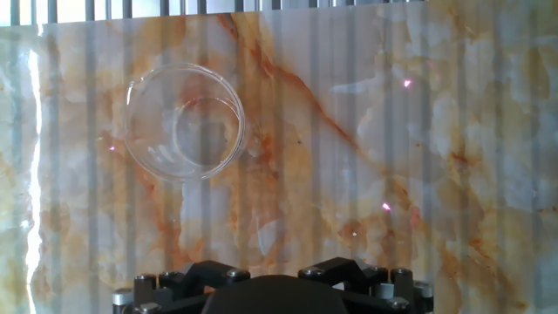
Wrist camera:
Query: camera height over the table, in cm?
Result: around 42.6 cm
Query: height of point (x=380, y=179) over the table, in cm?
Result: around 0.0 cm
